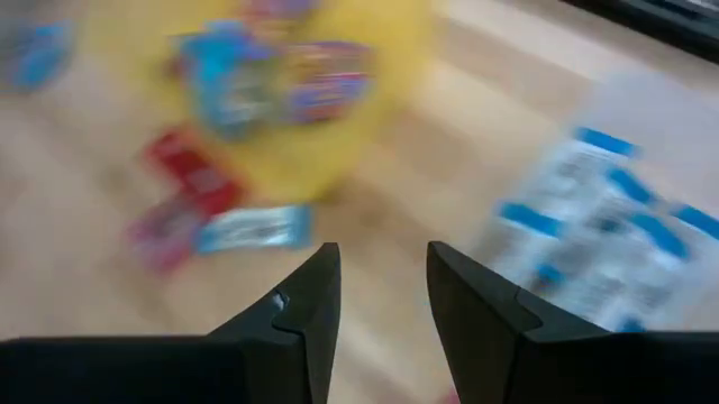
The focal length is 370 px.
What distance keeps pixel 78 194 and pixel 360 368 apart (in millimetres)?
299

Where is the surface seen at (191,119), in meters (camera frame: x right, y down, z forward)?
(-0.151, -0.073, 0.330)

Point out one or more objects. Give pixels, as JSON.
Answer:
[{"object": "clear bin", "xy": [607, 226]}]

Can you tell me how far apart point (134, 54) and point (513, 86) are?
14.10 inches

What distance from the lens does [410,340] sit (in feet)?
0.828

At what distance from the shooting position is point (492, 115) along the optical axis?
27.9 centimetres

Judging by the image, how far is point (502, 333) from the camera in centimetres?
6.6

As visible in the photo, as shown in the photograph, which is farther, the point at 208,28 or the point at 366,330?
the point at 208,28

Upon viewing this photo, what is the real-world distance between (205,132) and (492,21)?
261mm

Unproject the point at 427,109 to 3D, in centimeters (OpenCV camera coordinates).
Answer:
(5.5, -7.2, 29.0)

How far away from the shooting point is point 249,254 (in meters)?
0.290

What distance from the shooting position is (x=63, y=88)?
1.218ft

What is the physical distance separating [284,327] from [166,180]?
0.306 meters

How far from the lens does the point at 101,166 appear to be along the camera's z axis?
33.9 centimetres

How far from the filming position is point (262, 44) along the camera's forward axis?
0.317m

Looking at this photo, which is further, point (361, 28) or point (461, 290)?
point (361, 28)

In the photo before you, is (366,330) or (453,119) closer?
(366,330)

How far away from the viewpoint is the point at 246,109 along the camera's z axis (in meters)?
0.299
